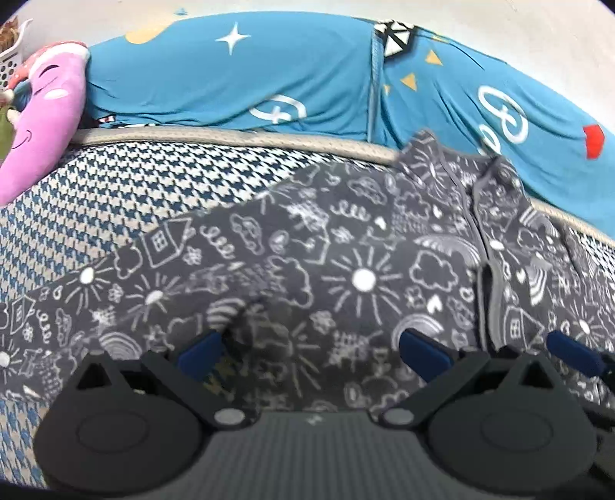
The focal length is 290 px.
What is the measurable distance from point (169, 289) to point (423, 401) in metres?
0.184

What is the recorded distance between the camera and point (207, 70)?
30.1 centimetres

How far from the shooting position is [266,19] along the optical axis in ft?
0.865

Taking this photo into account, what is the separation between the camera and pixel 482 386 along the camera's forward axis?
78mm

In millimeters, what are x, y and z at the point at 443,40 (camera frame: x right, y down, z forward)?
(161, -277, 244)

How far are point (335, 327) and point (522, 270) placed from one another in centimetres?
18.0

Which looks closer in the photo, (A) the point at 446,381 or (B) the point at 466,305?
(A) the point at 446,381

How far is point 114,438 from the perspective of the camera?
43 mm

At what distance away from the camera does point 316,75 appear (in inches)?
11.35

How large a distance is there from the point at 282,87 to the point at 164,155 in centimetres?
17.1

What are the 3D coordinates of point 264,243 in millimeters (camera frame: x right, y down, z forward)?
(-35, -15, 208)

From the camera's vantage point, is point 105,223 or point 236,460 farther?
point 105,223

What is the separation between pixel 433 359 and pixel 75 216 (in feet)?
1.191

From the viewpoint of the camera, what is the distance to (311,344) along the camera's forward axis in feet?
0.572

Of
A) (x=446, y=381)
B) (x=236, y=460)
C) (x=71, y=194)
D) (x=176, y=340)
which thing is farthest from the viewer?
(x=71, y=194)

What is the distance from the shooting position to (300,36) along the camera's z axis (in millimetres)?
265

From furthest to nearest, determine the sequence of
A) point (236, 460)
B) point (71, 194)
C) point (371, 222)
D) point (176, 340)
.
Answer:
point (71, 194) > point (371, 222) > point (176, 340) > point (236, 460)

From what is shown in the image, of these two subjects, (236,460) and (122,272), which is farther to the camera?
(122,272)

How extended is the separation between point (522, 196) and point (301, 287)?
0.841ft

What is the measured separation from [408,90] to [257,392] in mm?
335

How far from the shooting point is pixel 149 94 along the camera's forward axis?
327mm

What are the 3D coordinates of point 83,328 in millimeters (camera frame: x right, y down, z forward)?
(-183, 51, 170)

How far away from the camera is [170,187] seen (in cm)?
27.0
